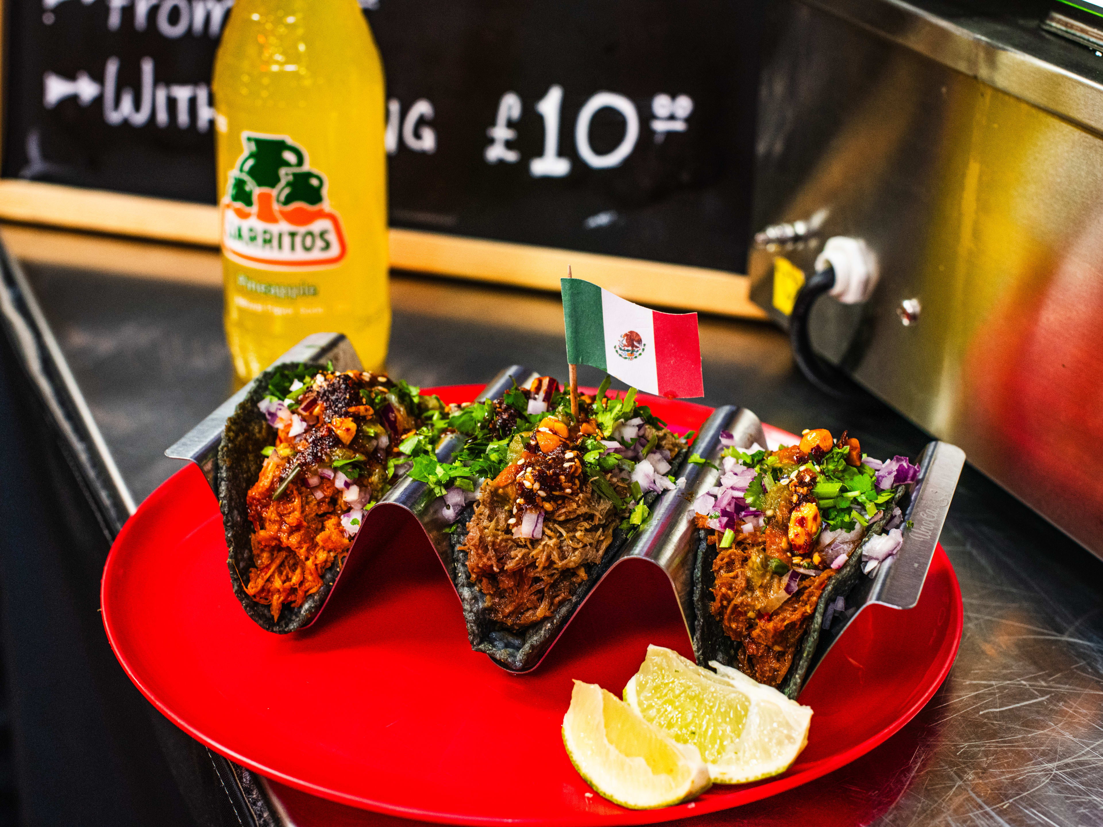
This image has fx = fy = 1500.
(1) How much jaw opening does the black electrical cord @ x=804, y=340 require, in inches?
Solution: 0.3
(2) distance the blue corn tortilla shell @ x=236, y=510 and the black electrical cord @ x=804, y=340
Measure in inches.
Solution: 8.2
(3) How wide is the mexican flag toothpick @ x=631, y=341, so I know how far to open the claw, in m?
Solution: 0.040
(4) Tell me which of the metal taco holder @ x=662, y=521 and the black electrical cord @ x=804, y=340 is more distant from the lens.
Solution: black electrical cord
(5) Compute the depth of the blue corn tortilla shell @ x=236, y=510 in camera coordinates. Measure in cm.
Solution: 38.9
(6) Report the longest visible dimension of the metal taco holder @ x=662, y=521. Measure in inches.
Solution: 7.5
